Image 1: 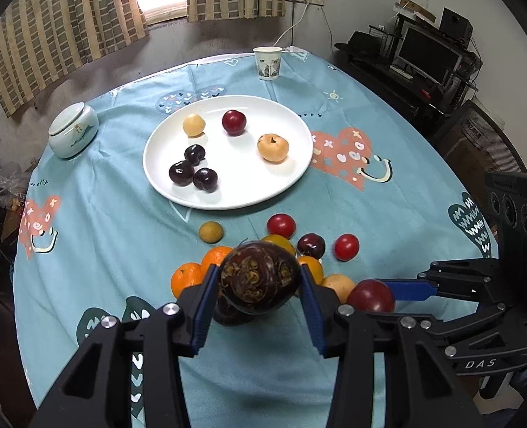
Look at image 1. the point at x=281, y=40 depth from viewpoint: 0.906 m
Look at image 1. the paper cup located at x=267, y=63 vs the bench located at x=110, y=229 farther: The paper cup
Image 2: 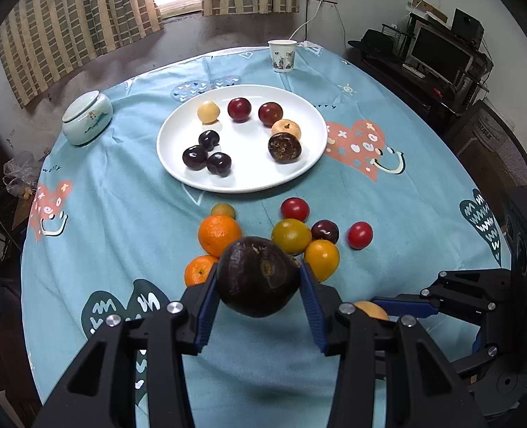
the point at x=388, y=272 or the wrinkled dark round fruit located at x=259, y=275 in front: The wrinkled dark round fruit located at x=259, y=275
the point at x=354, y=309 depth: 0.075 m
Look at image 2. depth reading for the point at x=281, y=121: 0.288 m
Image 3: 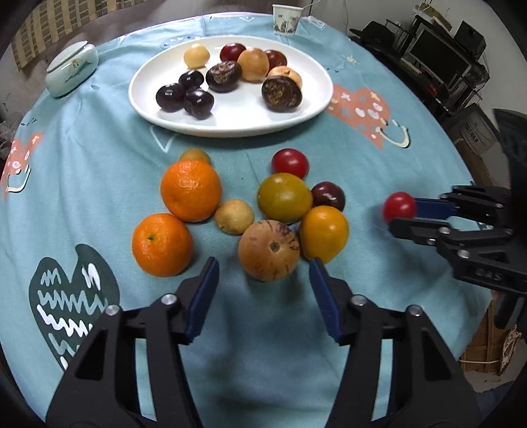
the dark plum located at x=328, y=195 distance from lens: 0.157 m
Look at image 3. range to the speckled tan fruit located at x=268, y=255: 0.121 m
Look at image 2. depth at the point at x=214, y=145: 0.299 m
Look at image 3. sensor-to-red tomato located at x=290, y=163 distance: 0.160 m
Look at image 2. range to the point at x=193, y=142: 0.311 m
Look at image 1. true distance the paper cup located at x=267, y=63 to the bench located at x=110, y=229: 0.479 m
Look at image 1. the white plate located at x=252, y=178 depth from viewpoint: 0.294 m
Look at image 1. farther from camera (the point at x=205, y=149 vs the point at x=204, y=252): The point at x=205, y=149
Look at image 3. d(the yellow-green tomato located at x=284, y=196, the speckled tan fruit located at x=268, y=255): 0.042 m
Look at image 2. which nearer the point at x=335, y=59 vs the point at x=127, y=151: The point at x=127, y=151
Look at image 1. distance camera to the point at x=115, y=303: 0.198 m
